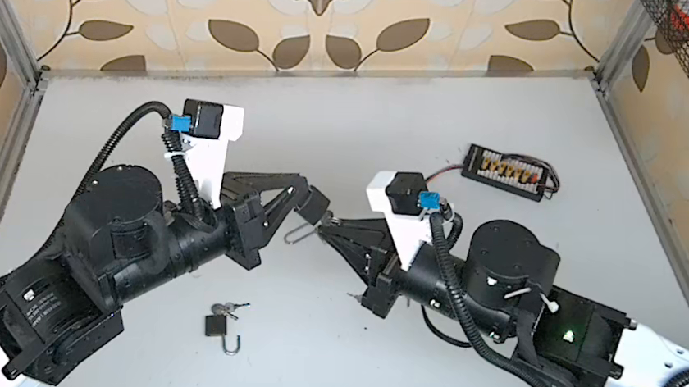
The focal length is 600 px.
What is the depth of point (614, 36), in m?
1.187
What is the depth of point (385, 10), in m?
1.146
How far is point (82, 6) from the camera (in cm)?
114.5
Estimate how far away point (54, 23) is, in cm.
118.0
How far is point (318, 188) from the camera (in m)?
0.605
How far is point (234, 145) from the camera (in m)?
0.533
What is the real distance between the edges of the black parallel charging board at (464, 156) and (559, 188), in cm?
16.8
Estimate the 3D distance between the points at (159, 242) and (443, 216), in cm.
25.0
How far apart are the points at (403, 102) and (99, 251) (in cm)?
89.0
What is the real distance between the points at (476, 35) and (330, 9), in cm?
30.0
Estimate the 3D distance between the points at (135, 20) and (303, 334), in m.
0.664
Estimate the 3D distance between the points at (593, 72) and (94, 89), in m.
1.028
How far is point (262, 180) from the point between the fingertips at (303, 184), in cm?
5.3
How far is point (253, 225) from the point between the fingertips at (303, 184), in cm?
10.0
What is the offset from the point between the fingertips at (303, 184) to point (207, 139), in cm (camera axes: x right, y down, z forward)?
-8.5, -4.5, -8.2
